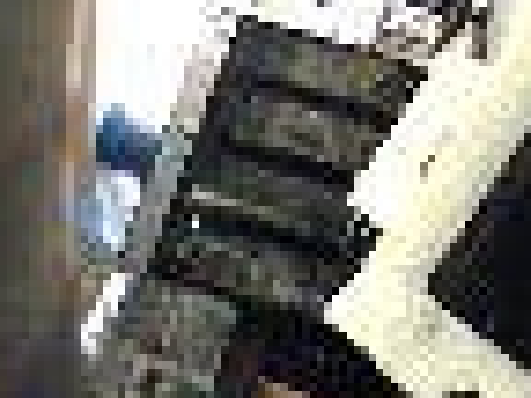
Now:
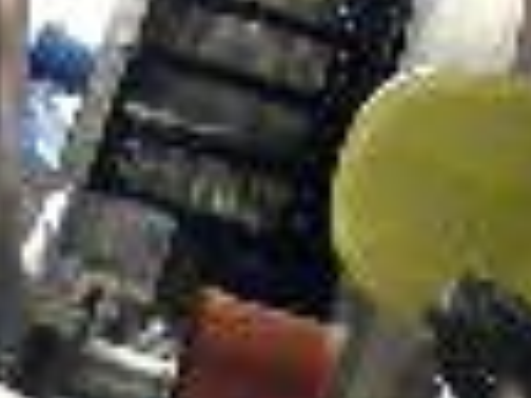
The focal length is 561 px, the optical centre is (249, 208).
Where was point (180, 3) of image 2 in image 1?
[243, 89]
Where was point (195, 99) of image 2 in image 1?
[258, 185]
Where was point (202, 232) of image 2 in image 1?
[264, 323]
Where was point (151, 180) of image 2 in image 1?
[212, 268]
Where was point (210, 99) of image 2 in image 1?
[273, 185]
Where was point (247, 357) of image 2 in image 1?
out of view
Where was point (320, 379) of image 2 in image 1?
out of view
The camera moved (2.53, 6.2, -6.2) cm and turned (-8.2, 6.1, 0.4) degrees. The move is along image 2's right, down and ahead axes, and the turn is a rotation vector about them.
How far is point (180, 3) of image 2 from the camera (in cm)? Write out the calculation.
Match in image 1: (243, 89)
Lens distortion: too large to triangulate
Depth by eye: about 367.1 cm
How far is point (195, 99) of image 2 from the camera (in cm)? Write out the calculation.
Match in image 1: (258, 185)
Lens distortion: small
Corrected for the turn = (258, 185) rotated by (8.2, -6.1, -0.4) degrees = (197, 103)
Parallax in y = 103 - 99 = 4 px, too small to triangulate
Depth by eye: about 373.1 cm
